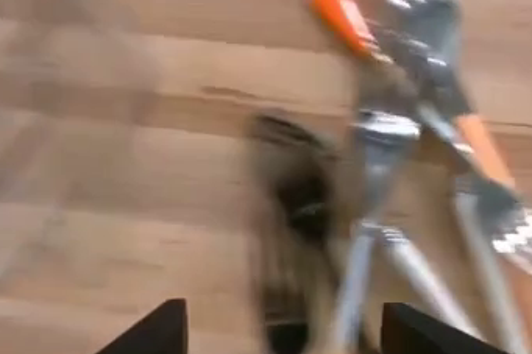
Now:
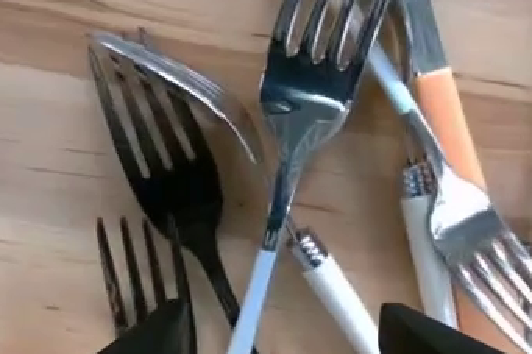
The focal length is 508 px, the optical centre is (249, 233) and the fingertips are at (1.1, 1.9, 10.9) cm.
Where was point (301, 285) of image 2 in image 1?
[389, 268]
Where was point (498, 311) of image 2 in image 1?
out of view
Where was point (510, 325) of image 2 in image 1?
out of view
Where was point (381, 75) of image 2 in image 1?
[431, 123]
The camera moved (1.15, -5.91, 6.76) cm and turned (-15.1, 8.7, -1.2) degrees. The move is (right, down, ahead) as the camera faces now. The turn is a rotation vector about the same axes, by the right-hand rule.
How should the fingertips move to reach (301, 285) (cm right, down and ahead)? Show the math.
Same point in image 1: (389, 268)
Lens distortion: small
With the camera's turn undone = (389, 268) rotated by (15.1, -8.7, 1.2) degrees = (311, 136)
Parallax in y = 136 - 285 = -149 px
Pixels from centre = 136 - 233 = -97 px
Depth = (focal length × move down - pixels from centre × move ahead) / parallax = (508 × (-5.91) - (-97) × 6.76) / (-149) = (-3002.28 - (-655.72)) / (-149) = -2346.56 / (-149) = 15.7 cm
Right of the camera = (x - centre x) × depth / focal length = (301 - 249) × 15.7 / 508 = 1.6 cm
Down from the camera = (y - centre y) × depth / focal length = (285 - 233) × 15.7 / 508 = 1.6 cm
Offset = (right, down, depth) - fingertips = (1.6, 1.6, 15.7) - (1.1, 1.9, 10.9) = (0.5, -0.3, 4.8) cm
Would closing now pinch that exact spot? no
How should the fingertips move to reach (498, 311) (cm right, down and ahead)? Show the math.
Same point in image 1: out of view, so can't triangulate
Depth ≈ 14.9 cm
Right of the camera = (x - centre x) × depth / focal length = (498 - 249) × 14.9 / 508 = 7.3 cm
Down from the camera = (y - centre y) × depth / focal length = (311 - 233) × 14.9 / 508 = 2.3 cm
Offset = (right, down, depth) - fingertips = (7.3, 2.3, 14.9) - (1.1, 1.9, 10.9) = (6.2, 0.4, 4.0) cm
Would closing now pinch that exact spot? no
